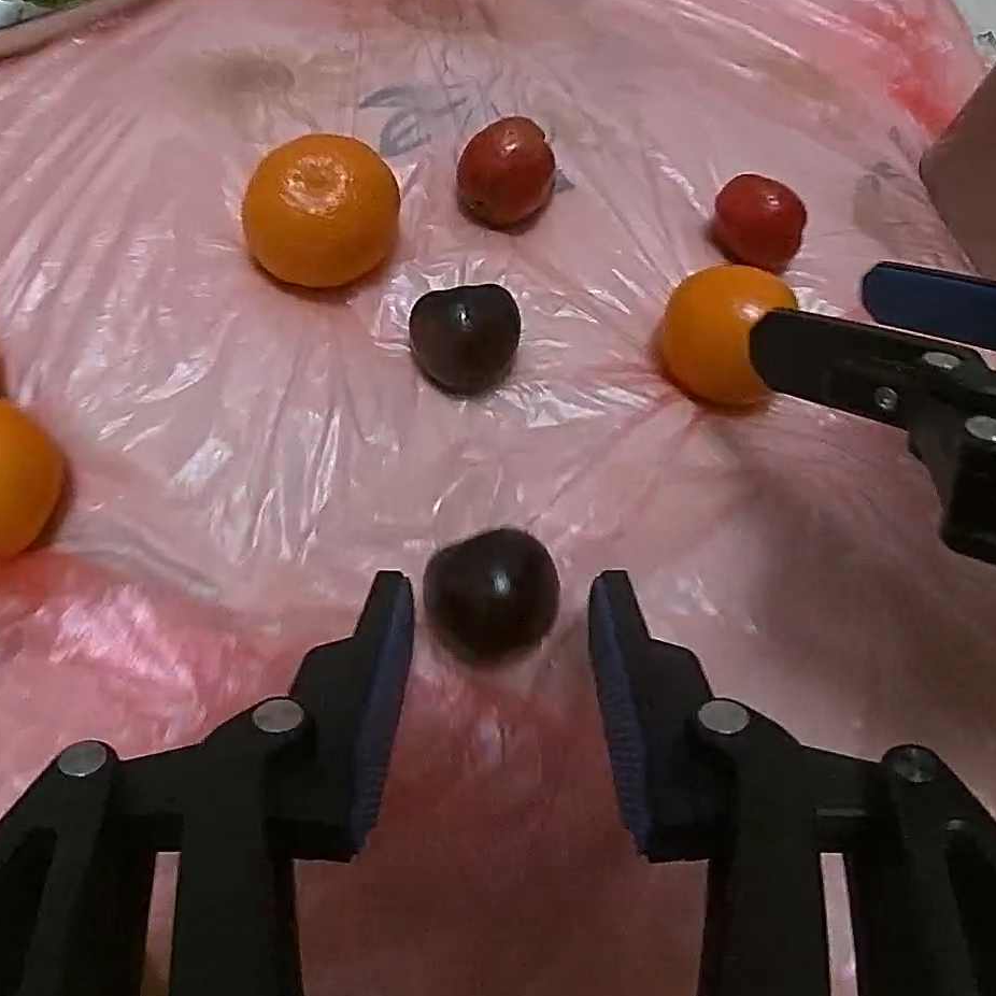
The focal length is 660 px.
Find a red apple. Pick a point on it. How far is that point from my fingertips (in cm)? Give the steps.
Where the fingertips would meet: at (493, 593), depth ≈ 13.1 cm
Red apple: at (506, 169), depth ≈ 18.7 cm
Forward = object depth - fingertip depth = 18.7 - 13.1 = 5.6 cm
Right of the fingertips ≈ 0.4 cm
Down from the fingertips ≈ -11.0 cm
Total distance = √(forward² + right² + down²) = √(5.6² + 0.4² + (-11.0)²) = 12.3 cm
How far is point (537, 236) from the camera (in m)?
0.200
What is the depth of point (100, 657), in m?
0.118
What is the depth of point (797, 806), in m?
0.059
